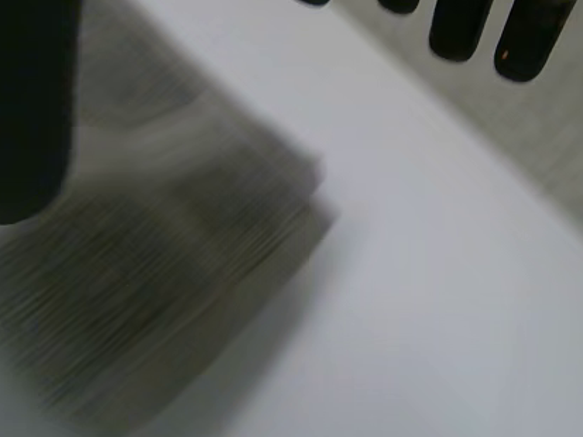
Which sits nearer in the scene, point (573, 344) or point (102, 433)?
point (102, 433)

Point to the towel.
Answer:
(139, 284)

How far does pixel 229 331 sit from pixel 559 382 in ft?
0.857

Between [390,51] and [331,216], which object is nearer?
[331,216]

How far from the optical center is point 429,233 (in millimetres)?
403

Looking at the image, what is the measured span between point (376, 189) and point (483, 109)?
0.262 m

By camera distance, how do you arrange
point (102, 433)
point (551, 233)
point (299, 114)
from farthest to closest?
point (551, 233)
point (299, 114)
point (102, 433)

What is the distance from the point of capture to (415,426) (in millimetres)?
277

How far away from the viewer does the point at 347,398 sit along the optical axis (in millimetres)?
260

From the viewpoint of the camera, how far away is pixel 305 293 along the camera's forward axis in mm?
284

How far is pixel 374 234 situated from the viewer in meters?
0.356

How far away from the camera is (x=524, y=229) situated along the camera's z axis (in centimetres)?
52.5

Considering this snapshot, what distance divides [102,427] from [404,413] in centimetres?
14.8

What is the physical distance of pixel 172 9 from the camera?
1.288 ft

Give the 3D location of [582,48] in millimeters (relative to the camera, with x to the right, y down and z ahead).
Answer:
(286, -167, 525)

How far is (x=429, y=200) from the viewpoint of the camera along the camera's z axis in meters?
0.439

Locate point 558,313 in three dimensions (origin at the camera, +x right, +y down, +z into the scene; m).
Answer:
(0.216, 0.077, 0.452)

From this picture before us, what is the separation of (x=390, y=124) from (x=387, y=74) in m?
0.102
